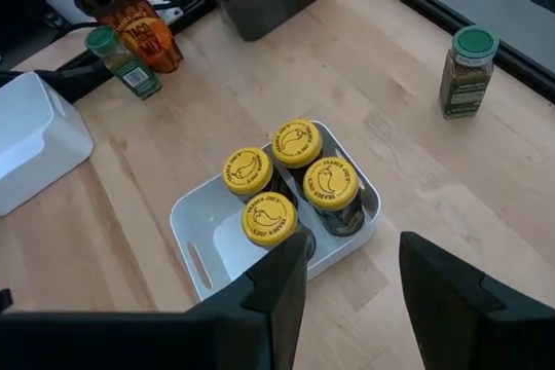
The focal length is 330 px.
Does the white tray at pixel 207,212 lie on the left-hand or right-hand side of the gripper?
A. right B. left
B

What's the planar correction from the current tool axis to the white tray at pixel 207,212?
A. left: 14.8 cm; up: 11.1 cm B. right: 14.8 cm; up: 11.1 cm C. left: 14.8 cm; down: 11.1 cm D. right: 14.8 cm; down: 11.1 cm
C

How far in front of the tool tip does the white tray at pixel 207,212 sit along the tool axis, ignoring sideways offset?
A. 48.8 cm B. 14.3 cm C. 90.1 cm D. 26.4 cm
D

